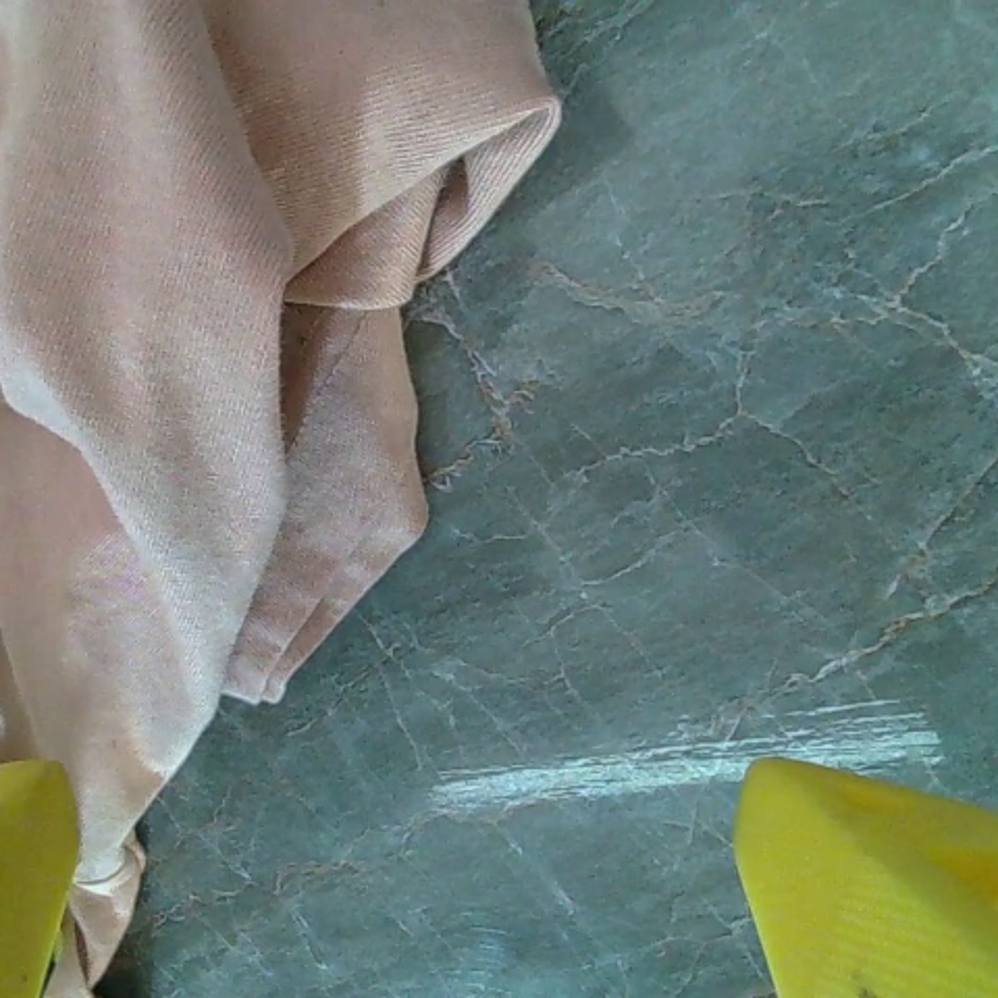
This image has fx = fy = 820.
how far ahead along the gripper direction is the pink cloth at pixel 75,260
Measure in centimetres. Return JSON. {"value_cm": 5.4}
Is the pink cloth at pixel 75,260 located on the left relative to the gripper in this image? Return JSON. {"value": true}
